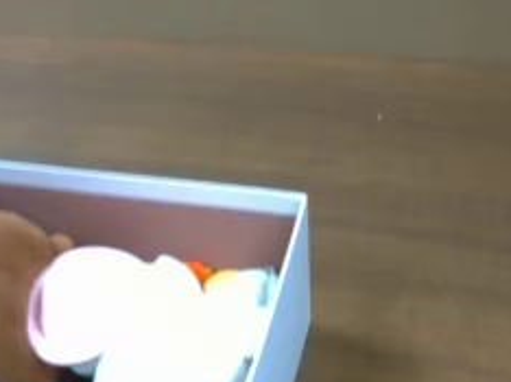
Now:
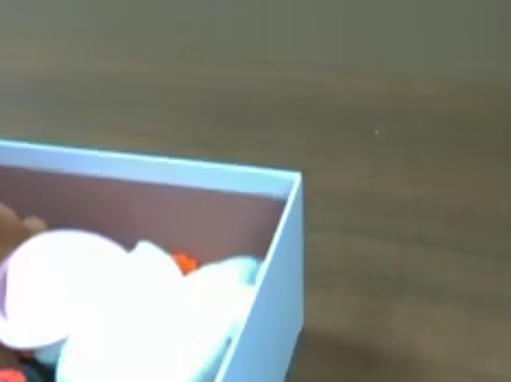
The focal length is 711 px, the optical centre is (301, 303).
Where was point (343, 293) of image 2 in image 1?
[348, 289]
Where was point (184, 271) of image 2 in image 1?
[201, 282]
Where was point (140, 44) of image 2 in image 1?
[146, 27]
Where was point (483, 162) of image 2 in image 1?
[481, 148]
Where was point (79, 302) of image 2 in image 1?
[109, 321]
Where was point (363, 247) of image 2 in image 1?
[366, 242]
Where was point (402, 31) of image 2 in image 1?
[403, 12]
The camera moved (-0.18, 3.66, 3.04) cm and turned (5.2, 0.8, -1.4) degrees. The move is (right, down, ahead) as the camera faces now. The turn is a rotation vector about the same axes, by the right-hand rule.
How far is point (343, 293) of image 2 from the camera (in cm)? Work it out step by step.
In image 1: (348, 289)
Lens distortion: small
With the camera's turn undone = (348, 289) rotated by (-5.2, -0.8, 1.4) degrees = (338, 355)
Disparity in y = 355 - 293 = 62 px
Pixels from centre = 355 - 303 = 52 px
Depth = (focal length × move down - pixels from centre × move ahead) / disparity = (711 × 3.66 - 52 × 3.04) / 62 = (2602.26 - 158.08) / 62 = 2444.18 / 62 = 39.4 cm
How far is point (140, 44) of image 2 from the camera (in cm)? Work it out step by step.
In image 1: (146, 27)
Lens distortion: small
With the camera's turn undone = (146, 27) rotated by (-5.2, -0.8, 1.4) degrees = (146, 95)
Disparity in y = 95 - 44 = 51 px
Pixels from centre = 95 - 303 = -208 px
Depth = (focal length × move down - pixels from centre × move ahead) / disparity = (711 × 3.66 - (-208) × 3.04) / 51 = (2602.26 - (-632.32)) / 51 = 3234.58 / 51 = 63.4 cm
